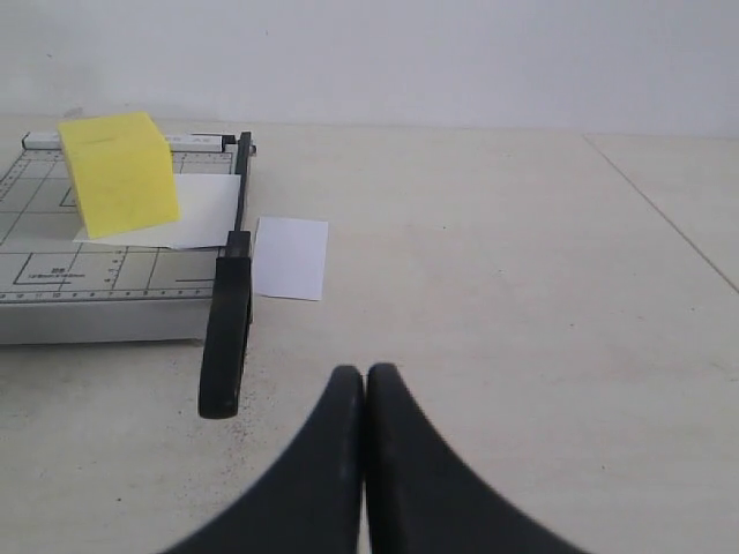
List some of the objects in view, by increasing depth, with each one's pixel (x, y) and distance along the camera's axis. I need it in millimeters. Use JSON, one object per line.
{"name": "paper trimmer", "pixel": [54, 289], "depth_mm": 349}
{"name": "yellow cube", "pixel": [120, 171], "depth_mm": 378}
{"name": "white paper sheet", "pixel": [208, 203], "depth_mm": 440}
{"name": "white paper sheet", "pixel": [289, 254], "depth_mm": 459}

